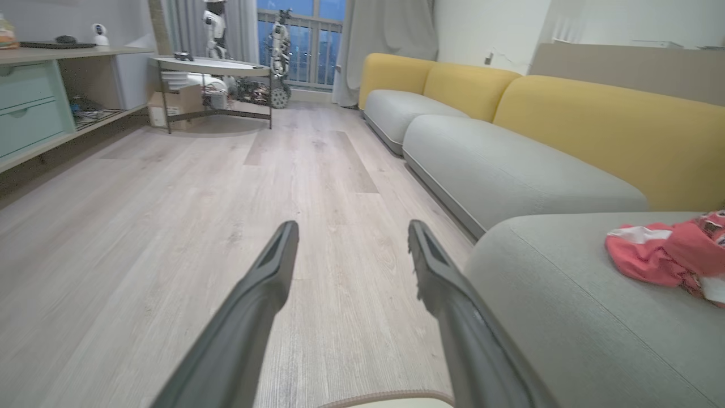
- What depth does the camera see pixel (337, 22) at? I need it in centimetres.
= 342
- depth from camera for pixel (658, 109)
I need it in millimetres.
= 981
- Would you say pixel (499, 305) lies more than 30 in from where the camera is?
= No.
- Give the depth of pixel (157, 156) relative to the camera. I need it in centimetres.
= 152
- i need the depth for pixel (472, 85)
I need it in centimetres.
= 204
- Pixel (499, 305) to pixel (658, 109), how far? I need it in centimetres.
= 107
